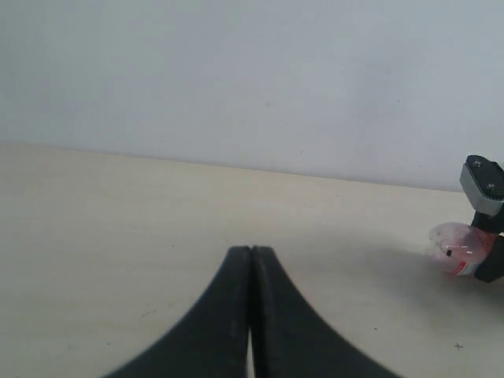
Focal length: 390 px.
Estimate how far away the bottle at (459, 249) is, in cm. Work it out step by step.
Actual size ≈ 7.7 cm
Edge pixels: (429, 238), (484, 258)
Size in the image = √((484 − 429)² + (258 − 238)²) = 59 px
Distance from the camera = focal length × actual size ÷ size in the image = 390 × 7.7 ÷ 59 = 50.9 cm
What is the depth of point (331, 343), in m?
0.07
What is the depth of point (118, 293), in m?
0.39
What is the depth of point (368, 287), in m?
0.47
